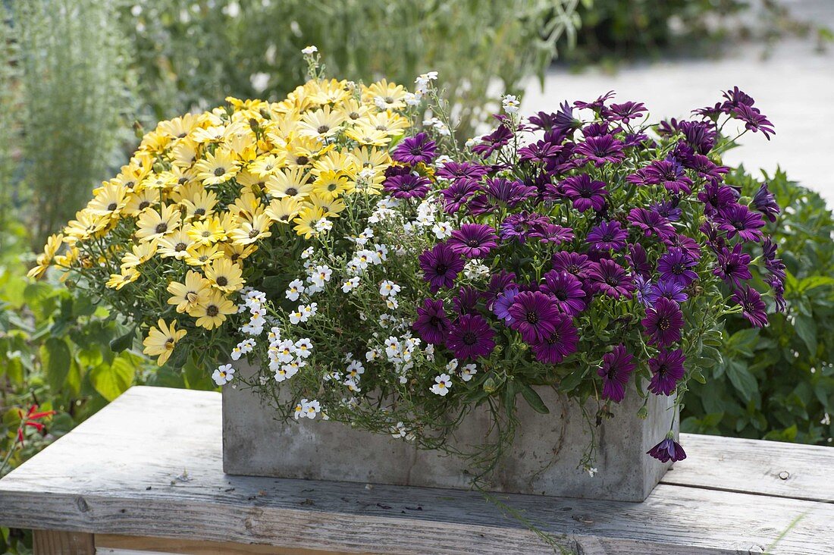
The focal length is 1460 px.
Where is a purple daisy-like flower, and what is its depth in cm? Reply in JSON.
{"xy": [534, 315], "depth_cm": 150.9}
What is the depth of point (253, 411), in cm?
172.5
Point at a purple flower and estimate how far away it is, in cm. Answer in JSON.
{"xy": [616, 372], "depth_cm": 152.9}
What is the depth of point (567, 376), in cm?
157.3
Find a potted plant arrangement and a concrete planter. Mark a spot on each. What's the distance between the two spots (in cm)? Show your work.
Potted plant arrangement: pixel (434, 282), depth: about 156.2 cm
Concrete planter: pixel (416, 467), depth: about 171.1 cm
Gap in the image plane: about 21.8 cm
Depth gap = 171.1 - 156.2 = 14.9 cm
Distance = sqrt(gap in the image plane^2 + depth gap^2) = sqrt(21.8^2 + 14.9^2) = 26.4 cm
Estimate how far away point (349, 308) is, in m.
1.69
